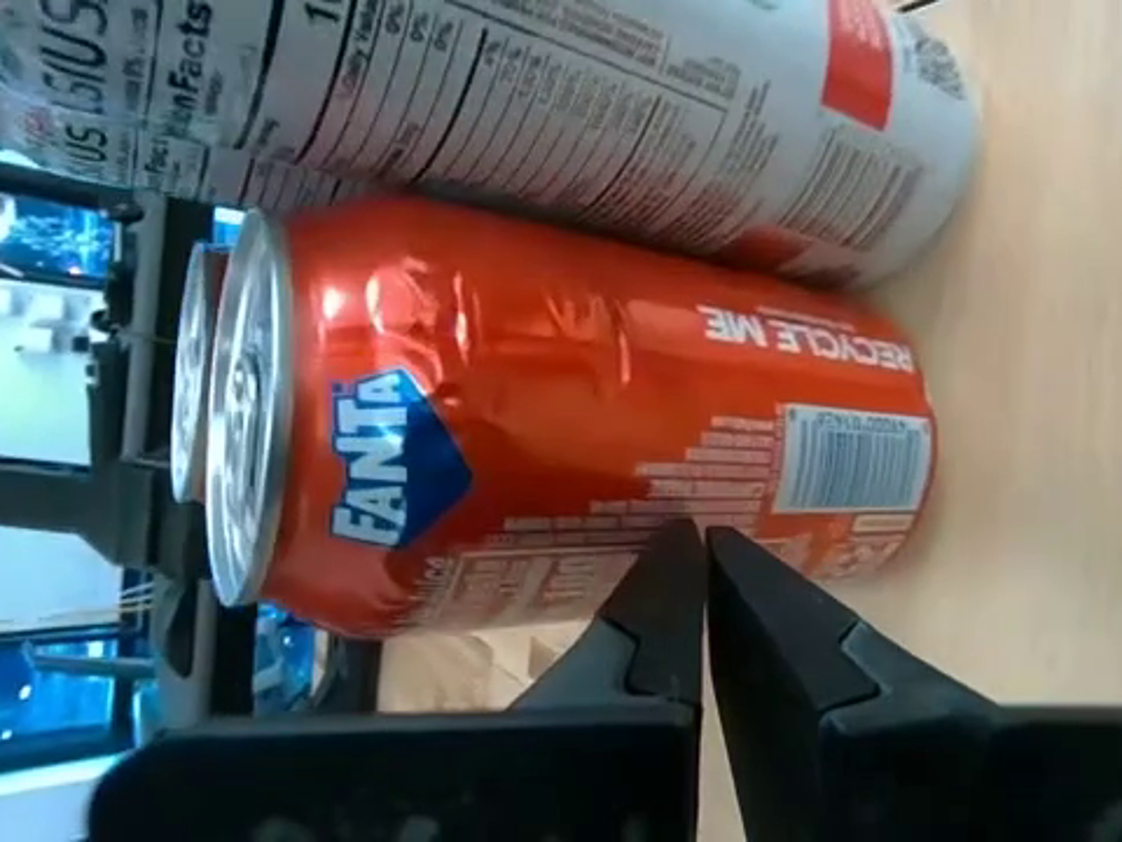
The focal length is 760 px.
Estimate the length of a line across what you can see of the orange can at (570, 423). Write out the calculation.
True size ≈ 5.8 cm
Endpoints: (570, 232), (570, 618)
Size in pixels = 618 − 232 = 386 px
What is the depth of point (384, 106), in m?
0.093
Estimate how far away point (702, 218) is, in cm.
12.6
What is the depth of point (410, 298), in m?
0.091
